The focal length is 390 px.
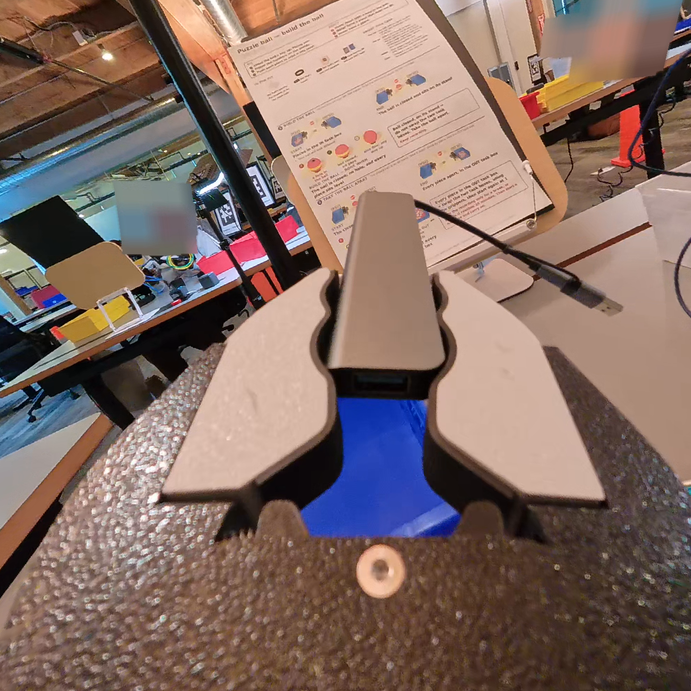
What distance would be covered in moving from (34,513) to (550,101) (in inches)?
84.54

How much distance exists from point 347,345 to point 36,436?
4391 millimetres

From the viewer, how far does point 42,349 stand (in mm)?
3957

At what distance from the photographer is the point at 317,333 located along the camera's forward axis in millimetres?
98

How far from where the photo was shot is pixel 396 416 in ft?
1.439

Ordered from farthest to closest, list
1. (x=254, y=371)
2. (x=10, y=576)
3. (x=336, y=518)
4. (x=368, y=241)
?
1. (x=10, y=576)
2. (x=336, y=518)
3. (x=368, y=241)
4. (x=254, y=371)

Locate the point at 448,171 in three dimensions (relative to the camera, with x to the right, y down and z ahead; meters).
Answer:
(0.141, -0.236, 0.483)

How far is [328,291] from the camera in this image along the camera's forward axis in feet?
0.374

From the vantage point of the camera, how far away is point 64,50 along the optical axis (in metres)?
4.433

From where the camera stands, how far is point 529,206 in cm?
46.6

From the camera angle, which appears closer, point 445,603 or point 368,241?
point 445,603

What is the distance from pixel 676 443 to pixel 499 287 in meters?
0.345

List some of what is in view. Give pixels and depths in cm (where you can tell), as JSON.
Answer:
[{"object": "blue cable", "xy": [680, 276]}, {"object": "grey USB hub", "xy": [384, 270], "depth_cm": 11.9}, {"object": "grey plug", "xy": [580, 292], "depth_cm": 24.8}, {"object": "instruction sheet", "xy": [386, 116], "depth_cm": 49.8}]

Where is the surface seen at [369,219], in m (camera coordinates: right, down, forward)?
(0.010, -0.051, 0.149)

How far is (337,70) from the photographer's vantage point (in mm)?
517

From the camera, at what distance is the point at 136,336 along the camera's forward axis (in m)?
2.011

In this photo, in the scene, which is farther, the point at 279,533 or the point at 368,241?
the point at 368,241

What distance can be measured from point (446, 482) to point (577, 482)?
0.023 metres
